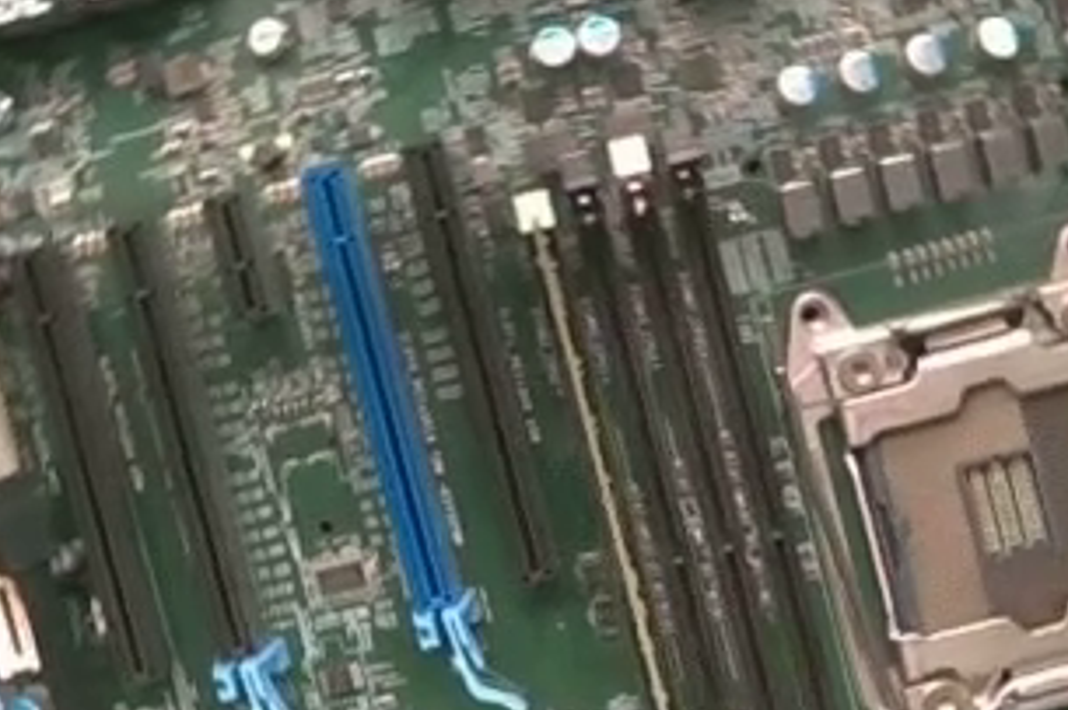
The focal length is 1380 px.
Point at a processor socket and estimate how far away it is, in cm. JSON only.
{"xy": [996, 445], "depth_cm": 27.9}
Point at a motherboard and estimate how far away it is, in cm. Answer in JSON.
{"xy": [810, 295], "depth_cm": 28.1}
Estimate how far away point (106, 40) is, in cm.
28.1
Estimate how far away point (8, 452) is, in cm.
27.7
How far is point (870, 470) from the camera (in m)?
0.279
